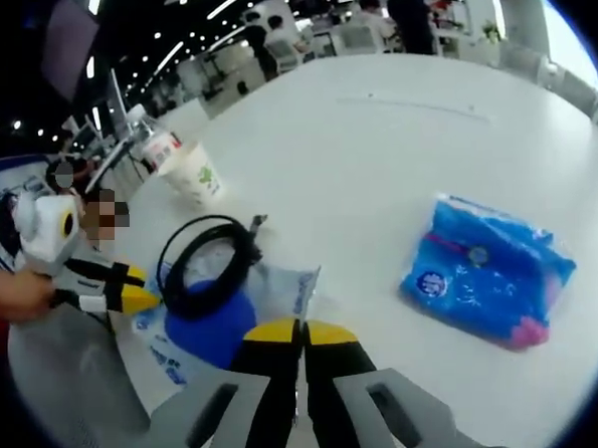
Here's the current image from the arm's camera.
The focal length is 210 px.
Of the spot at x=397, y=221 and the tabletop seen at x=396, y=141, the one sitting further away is the tabletop seen at x=396, y=141.
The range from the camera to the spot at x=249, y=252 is 18.4 centimetres.
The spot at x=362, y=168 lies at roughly 22.4 centimetres from the camera.
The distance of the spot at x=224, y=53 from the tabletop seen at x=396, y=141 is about 529.8 centimetres.
